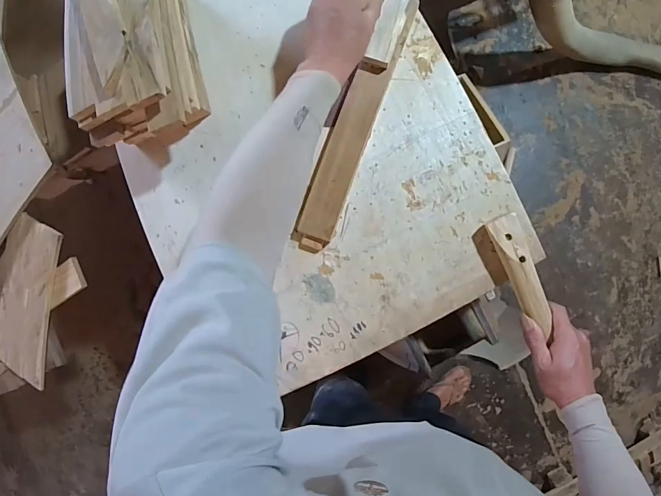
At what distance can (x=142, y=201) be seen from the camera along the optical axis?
597 millimetres

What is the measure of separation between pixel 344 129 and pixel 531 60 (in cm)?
132.6

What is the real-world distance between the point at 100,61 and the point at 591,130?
1.659m

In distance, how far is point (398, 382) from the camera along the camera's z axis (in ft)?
4.979

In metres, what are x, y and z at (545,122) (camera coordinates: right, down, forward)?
(0.813, -0.477, 1.445)

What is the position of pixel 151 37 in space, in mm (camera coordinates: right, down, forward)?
(-220, -236, 429)

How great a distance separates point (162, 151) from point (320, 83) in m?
0.282

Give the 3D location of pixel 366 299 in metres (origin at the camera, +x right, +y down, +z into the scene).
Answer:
(0.047, 0.069, 0.574)

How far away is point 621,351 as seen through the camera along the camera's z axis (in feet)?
4.709

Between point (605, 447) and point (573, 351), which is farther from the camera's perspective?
point (573, 351)

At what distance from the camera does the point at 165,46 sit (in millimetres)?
456

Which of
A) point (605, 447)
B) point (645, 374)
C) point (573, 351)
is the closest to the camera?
point (605, 447)

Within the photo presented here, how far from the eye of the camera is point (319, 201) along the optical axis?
554 mm

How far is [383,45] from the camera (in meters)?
0.520

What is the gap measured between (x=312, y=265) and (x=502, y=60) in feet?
4.338

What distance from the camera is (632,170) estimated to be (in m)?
1.398

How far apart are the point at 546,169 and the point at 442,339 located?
96.7 cm

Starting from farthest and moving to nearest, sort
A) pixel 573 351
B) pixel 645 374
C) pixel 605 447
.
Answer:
pixel 645 374, pixel 573 351, pixel 605 447

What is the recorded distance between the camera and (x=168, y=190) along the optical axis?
594 millimetres

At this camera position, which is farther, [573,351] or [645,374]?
[645,374]

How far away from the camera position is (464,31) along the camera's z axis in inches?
57.21

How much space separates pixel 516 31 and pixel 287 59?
51.24 inches
